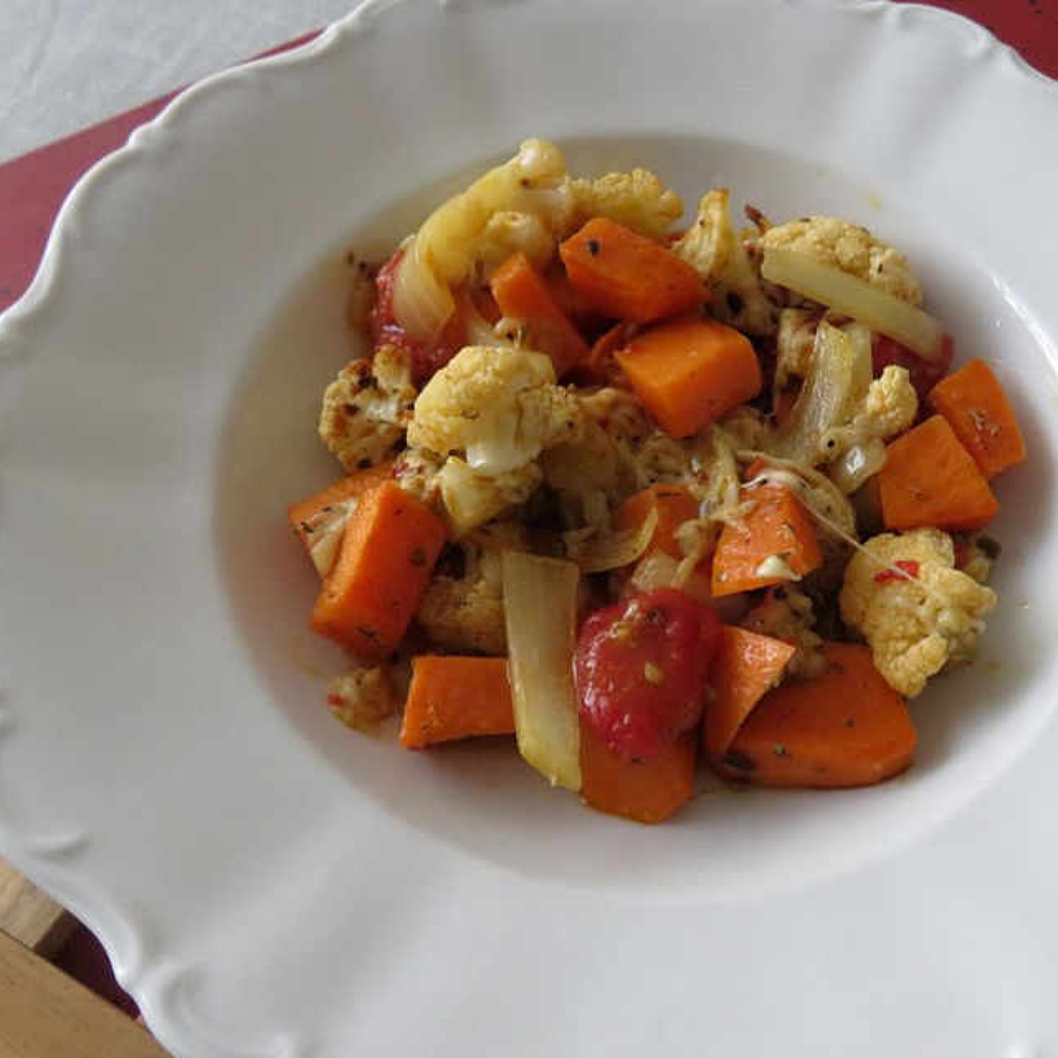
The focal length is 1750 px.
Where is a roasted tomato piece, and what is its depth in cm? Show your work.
Location: (645, 670)
Opposite edges: (610, 749), (678, 590)
Apparent size = √((678 - 610)² + (749 - 590)²) = 173 px
True size ≈ 2.8 cm
Distance from the camera = focal length · true size / apparent size = 1750 · 2.8 / 173 = 28.3 cm
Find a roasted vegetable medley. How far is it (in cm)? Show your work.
Location: (650, 488)
Opposite edges: (323, 424), (992, 557)
Apparent size = √((992 - 323)² + (557 - 424)²) = 682 px
True size ≈ 12.0 cm
Distance from the camera = focal length · true size / apparent size = 1750 · 12.0 / 682 = 30.8 cm
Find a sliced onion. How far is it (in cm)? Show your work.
Location: (543, 662)
Opposite edges: (534, 556), (556, 786)
Apparent size = √((556 - 534)² + (786 - 556)²) = 231 px
True size ≈ 3.9 cm
Distance from the camera = focal length · true size / apparent size = 1750 · 3.9 / 231 = 29.5 cm
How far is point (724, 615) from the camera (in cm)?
30.1
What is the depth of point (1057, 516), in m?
0.311
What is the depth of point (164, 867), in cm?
25.3
